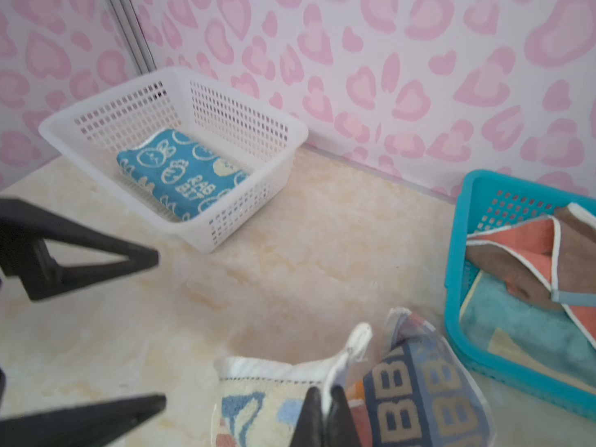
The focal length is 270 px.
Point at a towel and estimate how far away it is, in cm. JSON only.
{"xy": [174, 167], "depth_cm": 49.3}
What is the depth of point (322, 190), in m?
0.50
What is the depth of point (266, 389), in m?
0.13
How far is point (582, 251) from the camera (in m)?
0.34
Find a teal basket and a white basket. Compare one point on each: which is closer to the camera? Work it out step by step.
Teal basket: pixel (498, 200), depth ≈ 39.2 cm
White basket: pixel (250, 133), depth ≈ 50.5 cm
Comparison: 39.2 < 50.5
Answer: teal basket
